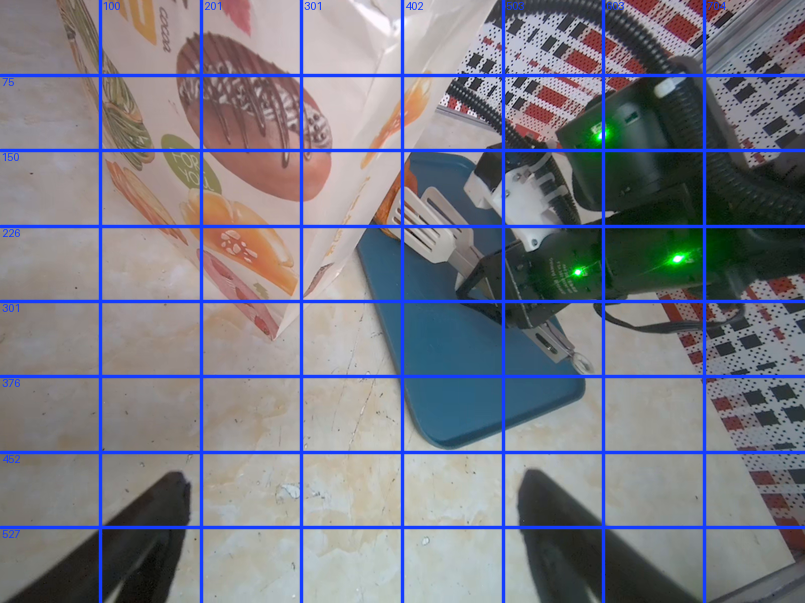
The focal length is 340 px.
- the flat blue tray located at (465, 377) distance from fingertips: 12 inches
